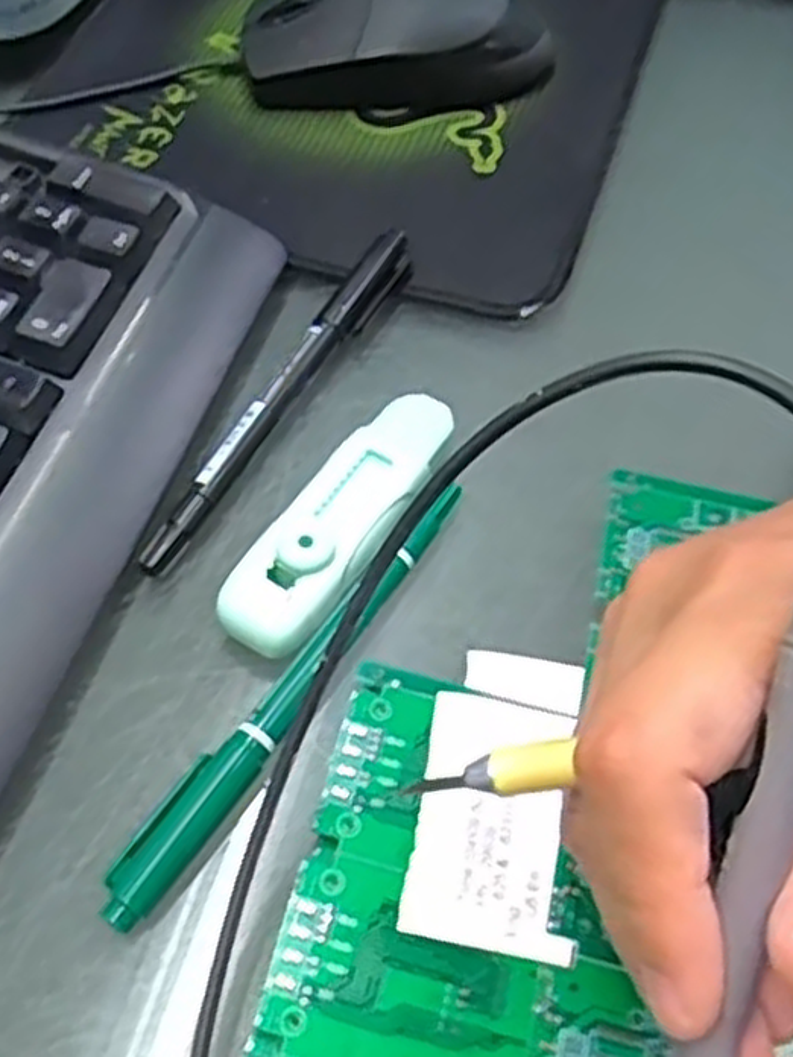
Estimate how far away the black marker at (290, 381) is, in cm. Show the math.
Edges: (408, 239), (141, 571)
Physical size across the view ≈ 12.5 cm
Apparent size = √((408 − 141)² + (571 − 239)²) = 426 px
Focal length ≈ 1060 px
Distance from the camera = focal length × physical size ÷ apparent size = 1060 × 12.5 ÷ 426 = 31.1 cm
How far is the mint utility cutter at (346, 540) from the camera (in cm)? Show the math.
Edges: (444, 403), (235, 642)
Physical size across the view ≈ 8.4 cm
Apparent size = √((444 − 235)² + (642 − 403)²) = 317 px
Distance from the camera = focal length × physical size ÷ apparent size = 1060 × 8.4 ÷ 317 = 28.1 cm
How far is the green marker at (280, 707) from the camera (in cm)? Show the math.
Edges: (450, 486), (105, 921)
Physical size across the view ≈ 13.5 cm
Apparent size = √((450 − 105)² + (921 − 486)²) = 555 px
Distance from the camera = focal length × physical size ÷ apparent size = 1060 × 13.5 ÷ 555 = 25.8 cm
